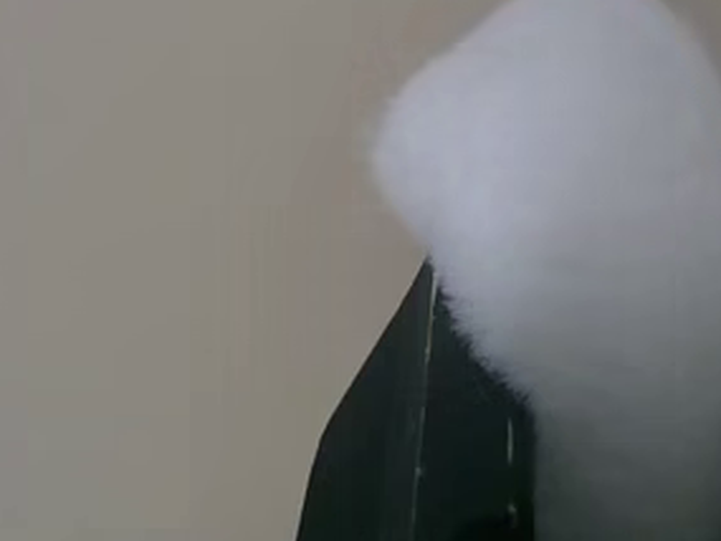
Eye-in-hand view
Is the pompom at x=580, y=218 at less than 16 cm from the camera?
Yes.

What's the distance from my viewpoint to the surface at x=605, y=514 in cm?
About 6.6 cm.

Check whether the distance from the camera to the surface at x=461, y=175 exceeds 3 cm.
Yes.

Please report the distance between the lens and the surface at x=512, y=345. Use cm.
About 6.6 cm.

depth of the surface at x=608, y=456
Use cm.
About 6.6 cm.

